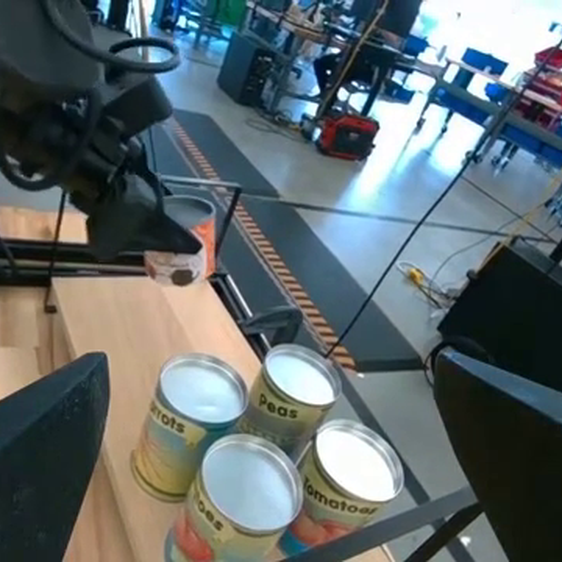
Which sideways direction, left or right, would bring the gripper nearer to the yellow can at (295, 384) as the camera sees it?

Right.

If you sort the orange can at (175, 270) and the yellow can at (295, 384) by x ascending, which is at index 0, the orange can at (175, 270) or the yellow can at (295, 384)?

The orange can.

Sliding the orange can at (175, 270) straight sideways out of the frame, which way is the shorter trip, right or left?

Left.

